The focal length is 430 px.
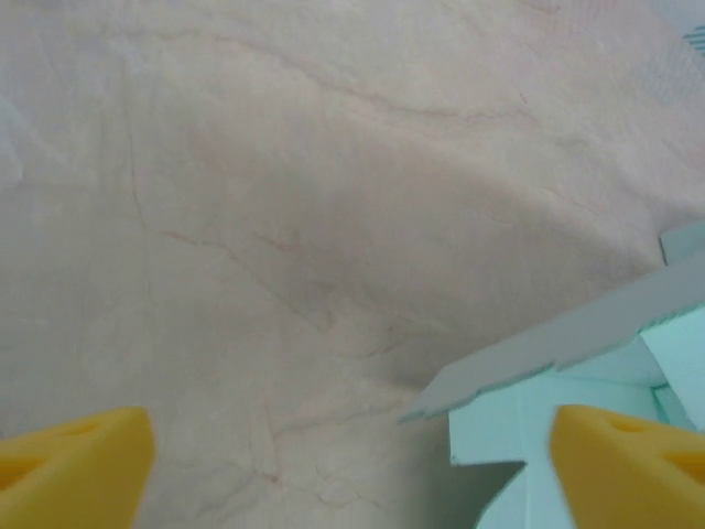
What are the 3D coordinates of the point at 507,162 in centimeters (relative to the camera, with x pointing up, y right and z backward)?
(7.2, 11.1, -29.8)

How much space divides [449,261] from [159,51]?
0.189m

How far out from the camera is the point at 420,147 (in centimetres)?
26.7

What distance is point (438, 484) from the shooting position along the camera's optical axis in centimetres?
21.0

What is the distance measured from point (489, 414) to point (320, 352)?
0.079 m

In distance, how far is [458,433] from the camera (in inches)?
6.52

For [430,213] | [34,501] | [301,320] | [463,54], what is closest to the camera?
[34,501]

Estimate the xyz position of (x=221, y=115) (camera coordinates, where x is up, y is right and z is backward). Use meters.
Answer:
(0.076, -0.062, -0.216)

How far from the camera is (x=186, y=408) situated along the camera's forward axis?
0.173 m

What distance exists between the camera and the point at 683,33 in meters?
0.494

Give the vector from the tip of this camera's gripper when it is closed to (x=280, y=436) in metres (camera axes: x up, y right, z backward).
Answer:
(-0.038, -0.029, -0.092)

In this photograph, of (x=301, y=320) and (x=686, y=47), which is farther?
(x=686, y=47)

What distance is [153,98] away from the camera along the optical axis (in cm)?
20.3

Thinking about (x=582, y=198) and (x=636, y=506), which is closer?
(x=636, y=506)

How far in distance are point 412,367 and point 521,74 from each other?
0.253 meters

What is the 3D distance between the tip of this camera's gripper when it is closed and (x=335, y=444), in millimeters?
111

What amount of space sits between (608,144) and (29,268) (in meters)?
0.407

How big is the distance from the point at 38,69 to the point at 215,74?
0.076 m

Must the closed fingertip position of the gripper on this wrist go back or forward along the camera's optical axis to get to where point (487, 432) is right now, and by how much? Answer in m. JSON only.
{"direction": "forward", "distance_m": 0.082}

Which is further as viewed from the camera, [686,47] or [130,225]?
[686,47]

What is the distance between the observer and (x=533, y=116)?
1.071 ft

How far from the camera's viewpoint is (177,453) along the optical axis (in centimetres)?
16.7

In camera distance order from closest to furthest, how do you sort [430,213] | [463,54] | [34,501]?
1. [34,501]
2. [430,213]
3. [463,54]

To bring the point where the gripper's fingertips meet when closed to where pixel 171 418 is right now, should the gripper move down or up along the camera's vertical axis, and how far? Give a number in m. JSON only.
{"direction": "down", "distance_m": 0.025}

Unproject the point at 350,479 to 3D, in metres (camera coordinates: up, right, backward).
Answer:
(-0.096, 0.002, -0.193)

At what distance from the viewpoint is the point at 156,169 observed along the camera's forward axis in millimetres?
195

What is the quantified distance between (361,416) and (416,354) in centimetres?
4.4
